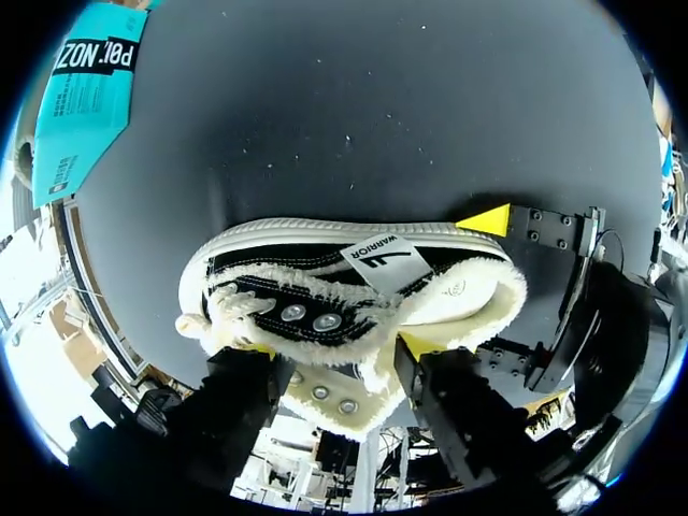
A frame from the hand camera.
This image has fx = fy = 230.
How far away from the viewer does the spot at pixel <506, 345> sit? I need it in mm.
127 mm

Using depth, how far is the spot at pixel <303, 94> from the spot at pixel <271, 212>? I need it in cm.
9.1 cm

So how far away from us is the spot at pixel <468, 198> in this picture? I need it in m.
0.139 m

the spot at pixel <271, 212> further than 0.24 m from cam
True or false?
false

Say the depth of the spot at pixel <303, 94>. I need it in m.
0.129 m

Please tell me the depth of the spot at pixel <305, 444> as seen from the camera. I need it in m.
2.031 m

